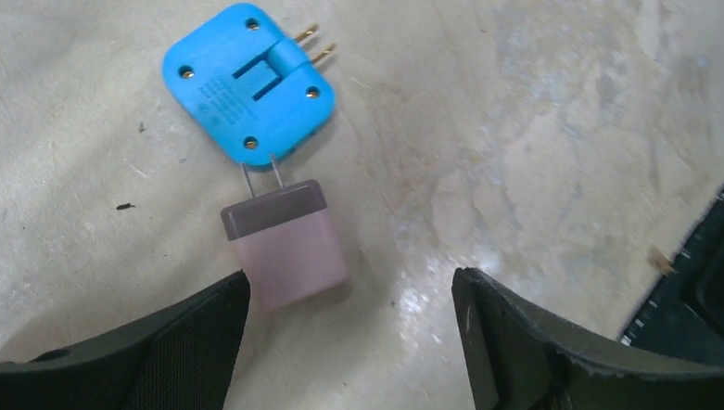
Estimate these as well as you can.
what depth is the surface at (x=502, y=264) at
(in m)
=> It's 0.203 m away.
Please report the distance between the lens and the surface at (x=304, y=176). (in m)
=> The camera is 0.190 m from the surface at (x=304, y=176).
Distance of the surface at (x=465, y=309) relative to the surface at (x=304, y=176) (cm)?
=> It comes to 9.7 cm.
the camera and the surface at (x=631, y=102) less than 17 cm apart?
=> no
